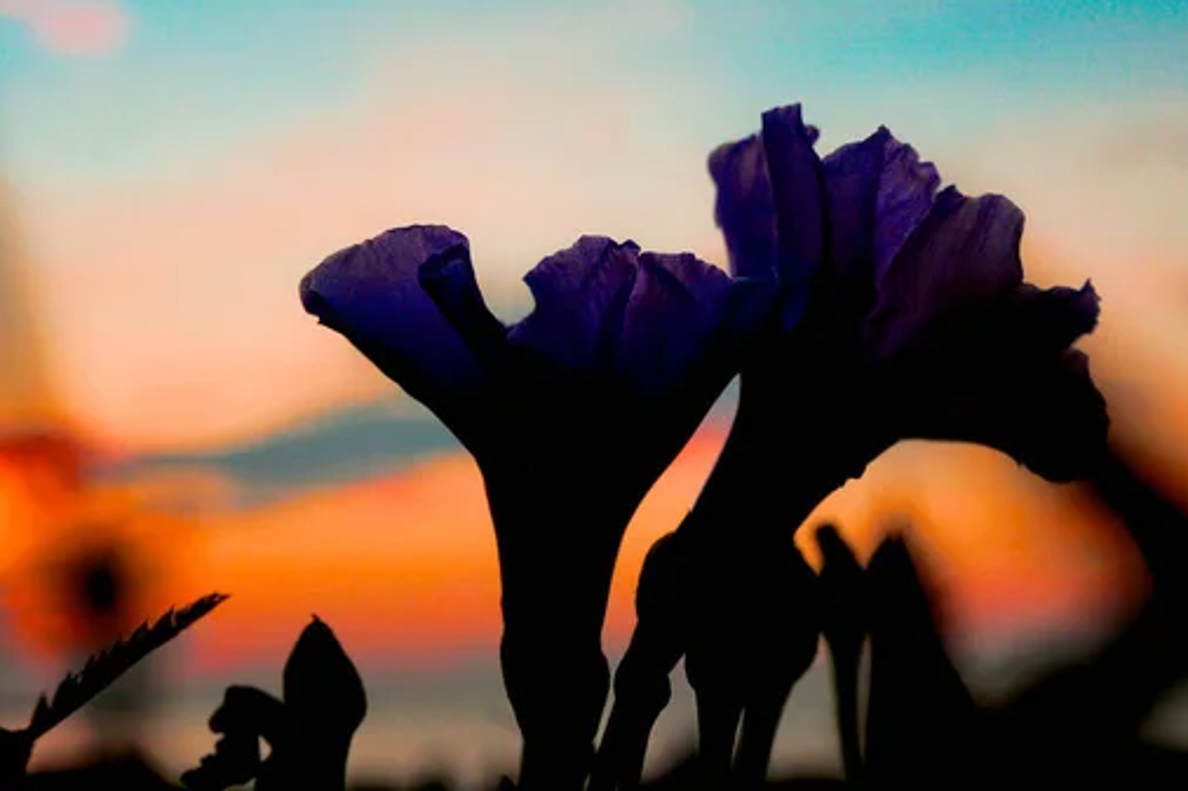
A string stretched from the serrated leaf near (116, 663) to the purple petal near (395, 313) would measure 3 inches.
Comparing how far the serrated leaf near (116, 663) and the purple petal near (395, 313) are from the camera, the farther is the purple petal.
